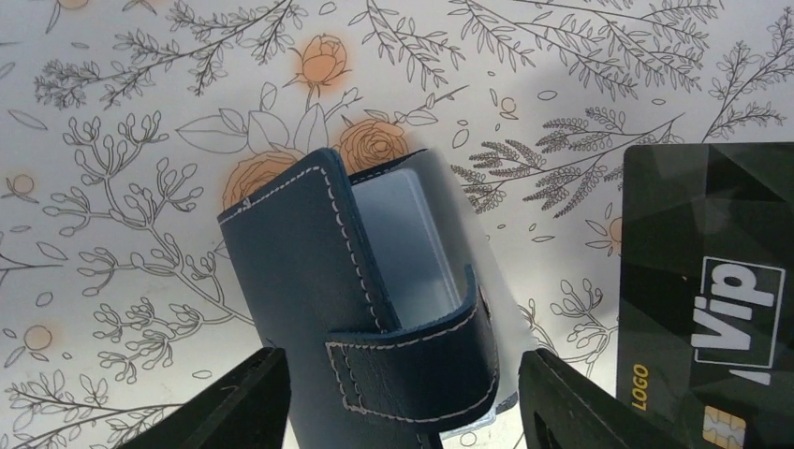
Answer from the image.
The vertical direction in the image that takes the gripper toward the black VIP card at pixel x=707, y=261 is up.
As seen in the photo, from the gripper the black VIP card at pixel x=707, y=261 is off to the right.
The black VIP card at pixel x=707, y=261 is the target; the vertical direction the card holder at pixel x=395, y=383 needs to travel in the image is up.
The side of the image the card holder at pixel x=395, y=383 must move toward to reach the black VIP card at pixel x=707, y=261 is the right.
